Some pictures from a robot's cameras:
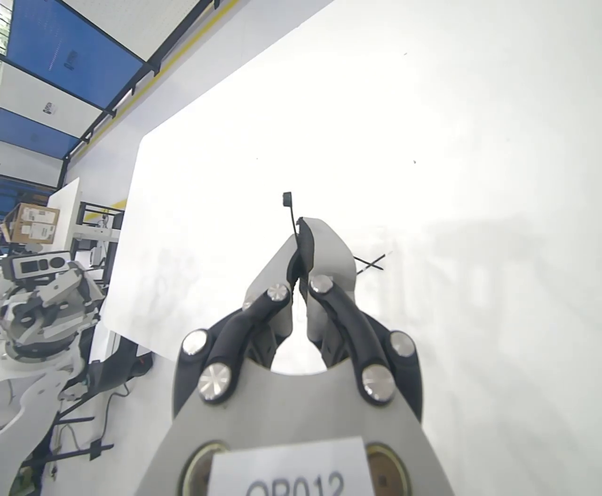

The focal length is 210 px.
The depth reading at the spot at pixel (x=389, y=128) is 0.250 m.
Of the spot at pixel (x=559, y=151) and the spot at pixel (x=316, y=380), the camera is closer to the spot at pixel (x=316, y=380).
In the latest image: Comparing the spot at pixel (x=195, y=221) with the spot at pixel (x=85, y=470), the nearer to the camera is the spot at pixel (x=195, y=221).
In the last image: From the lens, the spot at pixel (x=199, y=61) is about 1.890 m away.
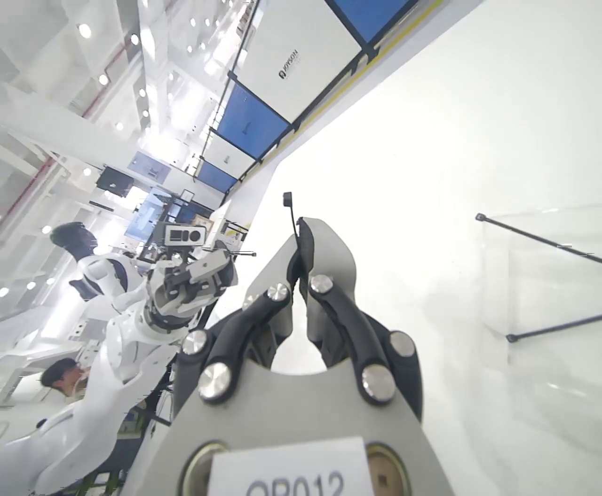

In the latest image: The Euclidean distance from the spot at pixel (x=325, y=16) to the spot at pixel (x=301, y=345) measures 2.510 m.
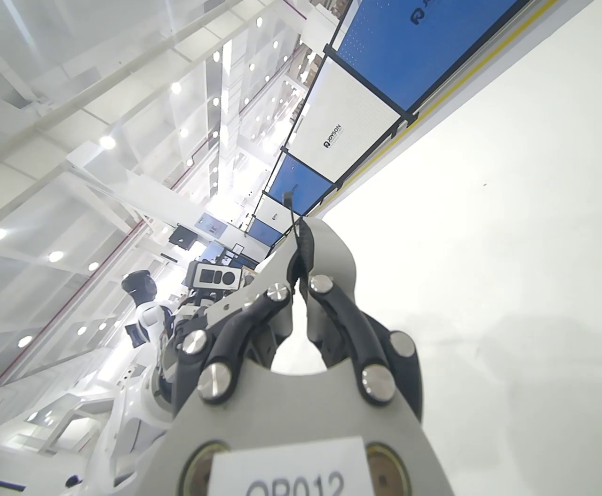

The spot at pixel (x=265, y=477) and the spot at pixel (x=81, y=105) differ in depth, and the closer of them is the spot at pixel (x=265, y=477).
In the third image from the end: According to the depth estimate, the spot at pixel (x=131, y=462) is 1.410 m from the camera.
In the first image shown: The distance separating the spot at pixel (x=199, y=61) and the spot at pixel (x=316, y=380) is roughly 2.643 m.
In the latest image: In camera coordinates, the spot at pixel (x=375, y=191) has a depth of 0.482 m.
